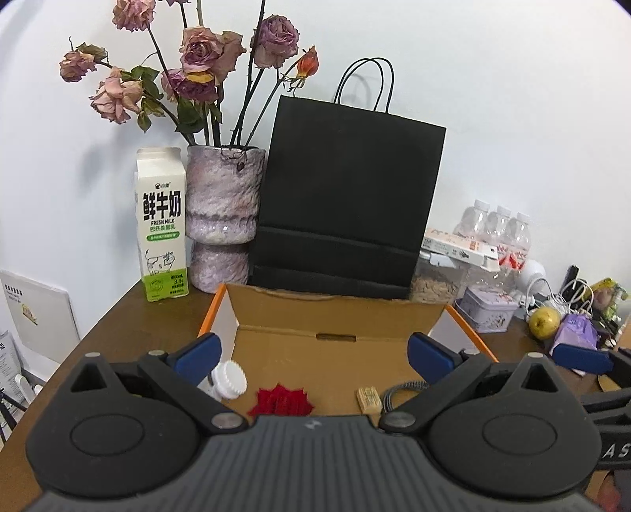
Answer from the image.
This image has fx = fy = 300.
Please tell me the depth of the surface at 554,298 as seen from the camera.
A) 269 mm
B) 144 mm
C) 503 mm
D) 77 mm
C
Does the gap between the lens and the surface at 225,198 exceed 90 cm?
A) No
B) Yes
A
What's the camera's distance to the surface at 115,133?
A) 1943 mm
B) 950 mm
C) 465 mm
C
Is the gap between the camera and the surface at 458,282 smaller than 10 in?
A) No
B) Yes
A
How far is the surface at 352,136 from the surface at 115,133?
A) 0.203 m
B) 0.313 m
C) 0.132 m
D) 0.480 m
D
